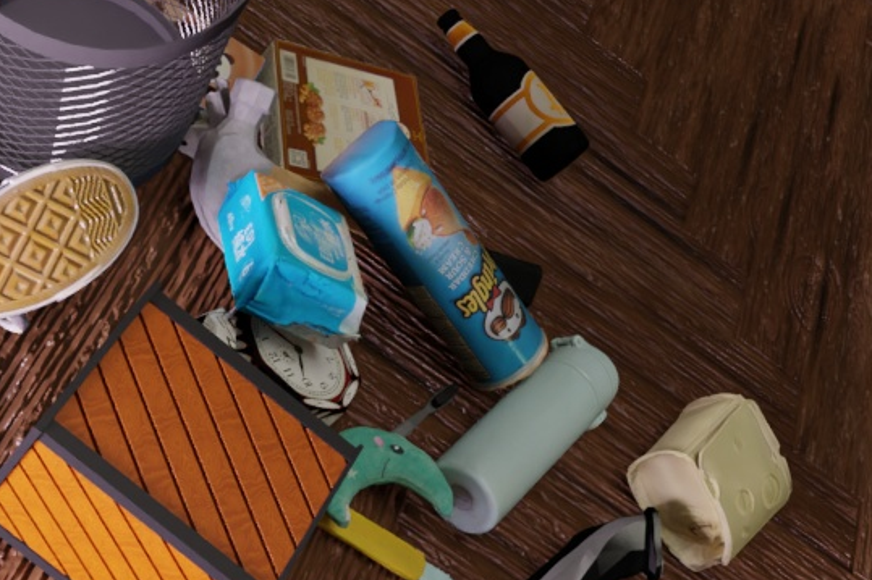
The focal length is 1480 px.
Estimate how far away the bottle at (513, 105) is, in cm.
138.3
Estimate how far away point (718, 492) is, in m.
1.196
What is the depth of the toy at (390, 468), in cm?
108.6
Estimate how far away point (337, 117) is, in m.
1.244
